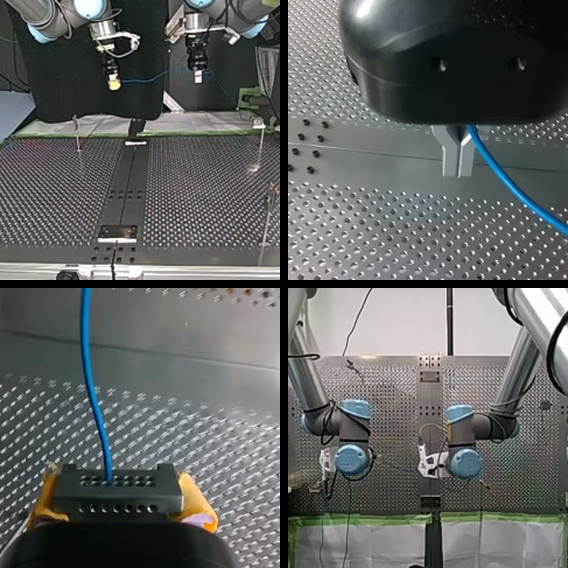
From this vantage point, how far off is the spot at <32, 464>? [centimetres] Use a full sentence.
=> The spot at <32, 464> appears at a camera distance of 49.1 cm.
Depth of the spot at <279, 452> from the viewer? [centimetres] Use a full sentence.
=> Measured from the camera, the spot at <279, 452> is 46.3 cm away.
how far away is the spot at <25, 352> from the camera in this shot
[centimetres] Use a full sentence.
=> The spot at <25, 352> has a depth from the camera of 44.9 cm.
